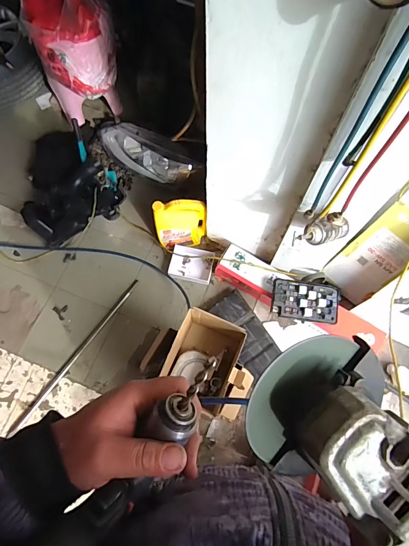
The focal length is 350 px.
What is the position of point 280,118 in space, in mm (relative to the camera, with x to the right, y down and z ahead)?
(170, -342, 780)

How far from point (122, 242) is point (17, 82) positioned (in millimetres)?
945

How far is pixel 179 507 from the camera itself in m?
0.308

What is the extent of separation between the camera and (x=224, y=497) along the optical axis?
319 mm

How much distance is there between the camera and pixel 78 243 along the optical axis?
1583 millimetres

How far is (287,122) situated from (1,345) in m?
1.349

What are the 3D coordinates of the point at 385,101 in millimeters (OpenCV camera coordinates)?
(293, -277, 568)

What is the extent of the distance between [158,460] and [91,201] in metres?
1.390

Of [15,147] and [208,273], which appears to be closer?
[208,273]

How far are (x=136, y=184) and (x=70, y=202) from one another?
317 mm

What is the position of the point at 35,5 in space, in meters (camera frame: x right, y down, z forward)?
(-0.620, -0.981, 1.292)

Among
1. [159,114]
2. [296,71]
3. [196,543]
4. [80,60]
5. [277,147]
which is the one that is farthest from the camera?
[159,114]

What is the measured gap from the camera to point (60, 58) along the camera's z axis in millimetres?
1346

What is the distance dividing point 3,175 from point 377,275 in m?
1.729

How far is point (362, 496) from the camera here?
198mm

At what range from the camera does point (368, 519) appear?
203 millimetres

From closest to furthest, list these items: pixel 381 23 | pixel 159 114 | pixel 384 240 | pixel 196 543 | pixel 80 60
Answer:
pixel 196 543 → pixel 381 23 → pixel 384 240 → pixel 80 60 → pixel 159 114

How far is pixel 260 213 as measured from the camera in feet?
3.920

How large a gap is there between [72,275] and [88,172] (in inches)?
17.82

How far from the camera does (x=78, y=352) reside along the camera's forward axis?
4.651ft

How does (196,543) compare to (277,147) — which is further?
(277,147)

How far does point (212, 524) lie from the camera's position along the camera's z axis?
276 mm

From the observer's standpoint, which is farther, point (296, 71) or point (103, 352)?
point (103, 352)
